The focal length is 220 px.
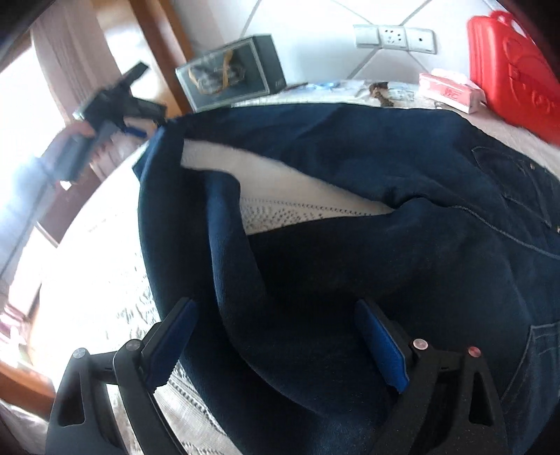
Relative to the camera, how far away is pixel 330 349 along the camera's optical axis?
0.094 meters

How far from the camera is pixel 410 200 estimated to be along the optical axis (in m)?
0.129

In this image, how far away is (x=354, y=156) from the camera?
0.177m

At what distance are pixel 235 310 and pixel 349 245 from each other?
0.250ft

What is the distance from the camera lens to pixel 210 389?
0.090 m

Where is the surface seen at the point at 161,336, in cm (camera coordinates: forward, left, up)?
(7.3, 4.7, -4.0)

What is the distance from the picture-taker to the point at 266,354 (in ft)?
0.315

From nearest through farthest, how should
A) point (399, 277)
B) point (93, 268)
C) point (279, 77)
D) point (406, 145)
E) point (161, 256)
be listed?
point (399, 277) < point (161, 256) < point (406, 145) < point (93, 268) < point (279, 77)

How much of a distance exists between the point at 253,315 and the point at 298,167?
14.5cm

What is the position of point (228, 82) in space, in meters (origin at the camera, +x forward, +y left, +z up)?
(0.416, 0.119, 0.389)

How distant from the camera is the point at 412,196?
129 mm

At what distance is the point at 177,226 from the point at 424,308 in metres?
0.177

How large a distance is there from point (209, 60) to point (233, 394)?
609mm

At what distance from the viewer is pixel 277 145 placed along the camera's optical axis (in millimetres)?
223

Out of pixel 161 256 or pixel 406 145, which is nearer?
pixel 161 256

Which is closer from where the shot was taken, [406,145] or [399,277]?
[399,277]

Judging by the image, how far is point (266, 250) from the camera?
0.461ft
